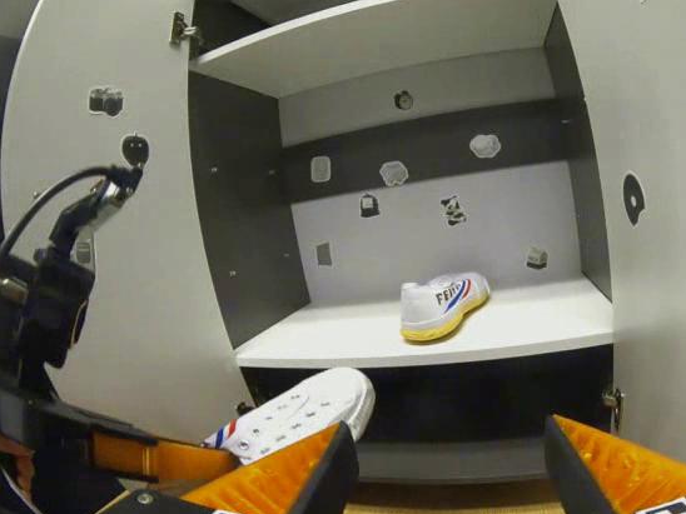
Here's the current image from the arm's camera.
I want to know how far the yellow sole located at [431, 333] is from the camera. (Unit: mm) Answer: The camera is 455 millimeters from the yellow sole located at [431, 333].
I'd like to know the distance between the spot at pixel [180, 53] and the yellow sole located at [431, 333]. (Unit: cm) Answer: roughly 55.0 centimeters
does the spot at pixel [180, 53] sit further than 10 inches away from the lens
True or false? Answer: True.
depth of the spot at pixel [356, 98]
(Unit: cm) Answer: 69.7 centimeters.
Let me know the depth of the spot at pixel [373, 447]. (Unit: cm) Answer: It's 64.1 centimeters away.
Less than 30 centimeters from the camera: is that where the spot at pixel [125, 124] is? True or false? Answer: False.
